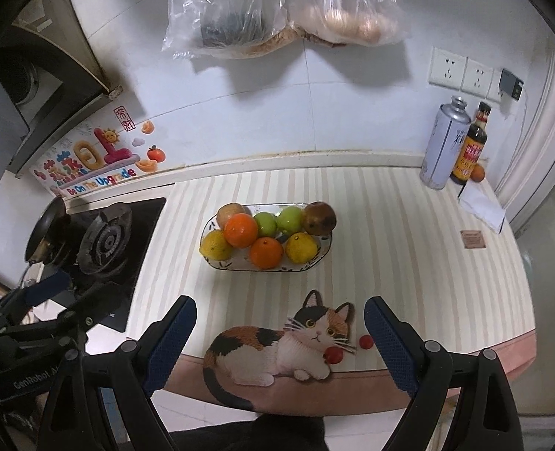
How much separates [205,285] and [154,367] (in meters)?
0.41

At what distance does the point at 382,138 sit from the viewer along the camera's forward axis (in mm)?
496

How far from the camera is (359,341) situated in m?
0.34

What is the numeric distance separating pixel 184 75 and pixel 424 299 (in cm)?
66.5

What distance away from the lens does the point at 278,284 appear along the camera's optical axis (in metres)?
0.43

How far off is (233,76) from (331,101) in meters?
0.21

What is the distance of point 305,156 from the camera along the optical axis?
0.56m

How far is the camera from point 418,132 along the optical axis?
0.46m

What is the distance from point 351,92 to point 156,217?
589 mm

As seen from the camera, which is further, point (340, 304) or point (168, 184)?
point (168, 184)

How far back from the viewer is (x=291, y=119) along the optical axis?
0.48 metres

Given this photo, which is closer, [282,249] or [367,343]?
[367,343]

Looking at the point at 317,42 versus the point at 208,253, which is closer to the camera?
the point at 317,42

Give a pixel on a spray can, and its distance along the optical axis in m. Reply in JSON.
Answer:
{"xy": [444, 147], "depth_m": 0.386}

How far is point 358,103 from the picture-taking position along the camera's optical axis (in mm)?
426

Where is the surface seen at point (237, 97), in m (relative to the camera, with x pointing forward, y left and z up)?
(0.439, 0.087, 0.280)

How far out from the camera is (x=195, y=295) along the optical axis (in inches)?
17.39

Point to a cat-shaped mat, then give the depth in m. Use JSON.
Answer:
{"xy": [281, 348], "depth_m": 0.358}

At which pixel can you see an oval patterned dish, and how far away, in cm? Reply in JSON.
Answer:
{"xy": [240, 266], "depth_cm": 45.0}

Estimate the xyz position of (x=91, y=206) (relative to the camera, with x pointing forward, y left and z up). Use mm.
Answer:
(728, 787, 91)
